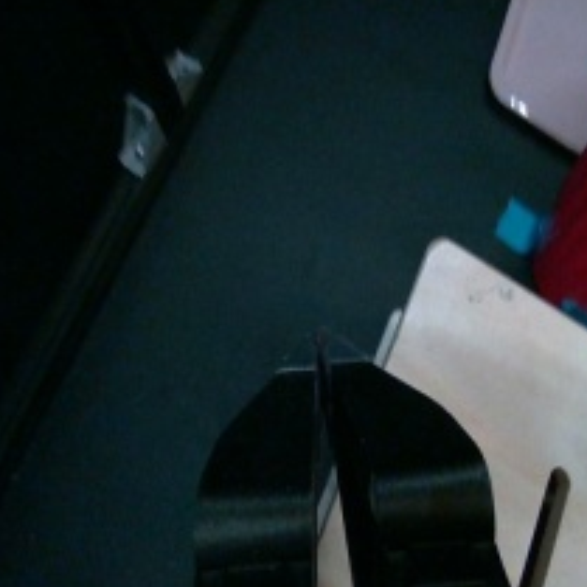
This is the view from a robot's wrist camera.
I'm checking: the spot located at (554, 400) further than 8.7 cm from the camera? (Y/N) Y
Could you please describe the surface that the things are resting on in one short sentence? They are resting on a plain, dark surface.
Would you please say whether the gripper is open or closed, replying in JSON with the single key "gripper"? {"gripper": "closed"}
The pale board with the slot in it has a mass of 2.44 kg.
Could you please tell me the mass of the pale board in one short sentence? The pale board has a mass of 2.44 kg.
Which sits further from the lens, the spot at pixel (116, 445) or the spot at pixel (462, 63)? spot at pixel (462, 63)
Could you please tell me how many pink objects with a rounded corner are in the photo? Just one
